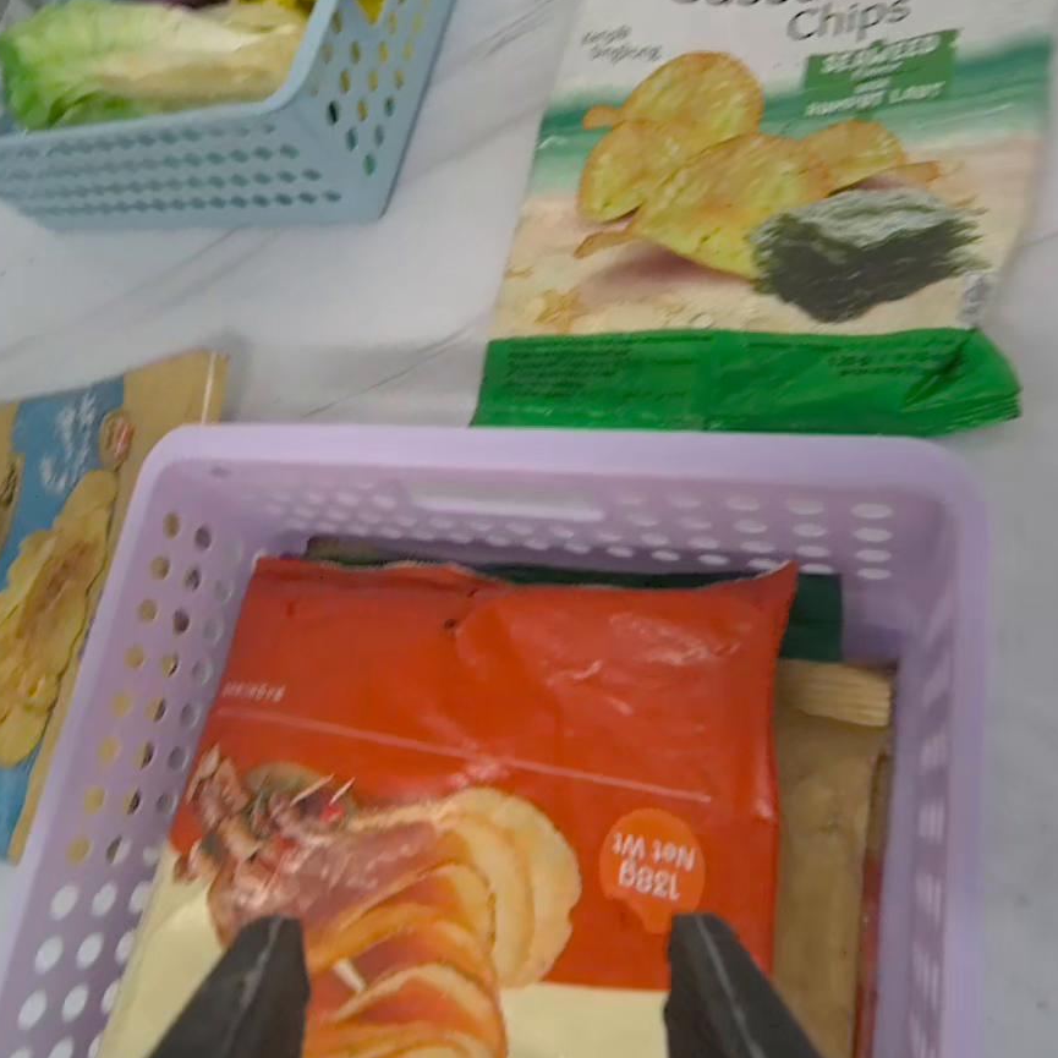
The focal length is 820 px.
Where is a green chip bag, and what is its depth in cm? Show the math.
Location: (788, 152)
Edge pixels: (558, 72), (1046, 113)
Span in the image = √((1046 − 558)² + (113 − 72)²) = 490 px
Real span ≈ 18.2 cm
Distance from the camera = focal length × real span ÷ span in the image = 820 × 18.2 ÷ 490 = 30.5 cm
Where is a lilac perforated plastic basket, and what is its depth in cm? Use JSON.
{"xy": [584, 499], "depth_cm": 23.4}
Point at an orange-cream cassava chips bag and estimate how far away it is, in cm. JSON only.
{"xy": [486, 769], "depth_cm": 23.0}
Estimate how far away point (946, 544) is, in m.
0.184
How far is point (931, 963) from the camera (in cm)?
16.8
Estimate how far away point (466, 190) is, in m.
0.380
